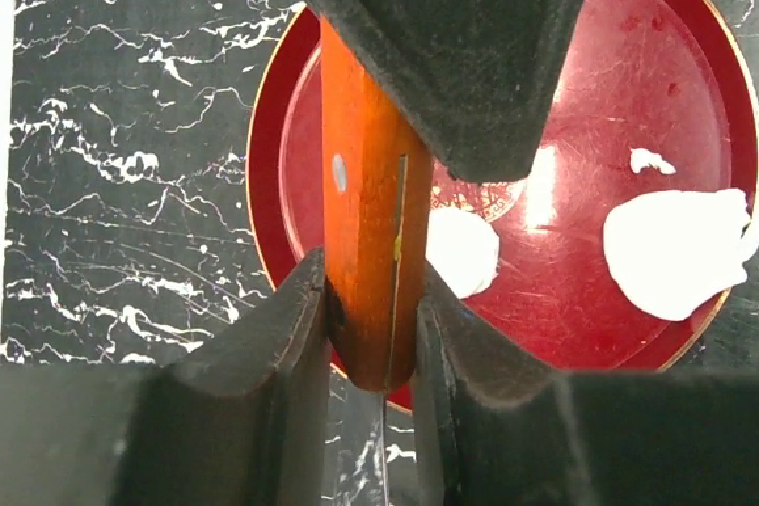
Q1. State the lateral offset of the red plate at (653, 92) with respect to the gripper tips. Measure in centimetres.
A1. Estimate: 15cm to the right.

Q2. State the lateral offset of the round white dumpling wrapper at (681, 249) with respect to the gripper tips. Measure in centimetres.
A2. Estimate: 15cm to the right.

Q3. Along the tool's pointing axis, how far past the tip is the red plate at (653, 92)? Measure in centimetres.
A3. Something like 16cm.

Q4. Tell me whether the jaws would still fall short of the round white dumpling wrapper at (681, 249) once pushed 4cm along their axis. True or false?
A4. true

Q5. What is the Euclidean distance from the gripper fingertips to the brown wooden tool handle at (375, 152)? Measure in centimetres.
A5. I estimate 6cm.

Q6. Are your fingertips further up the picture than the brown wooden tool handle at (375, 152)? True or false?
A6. False.

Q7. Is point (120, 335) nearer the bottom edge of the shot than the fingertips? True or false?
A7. True.

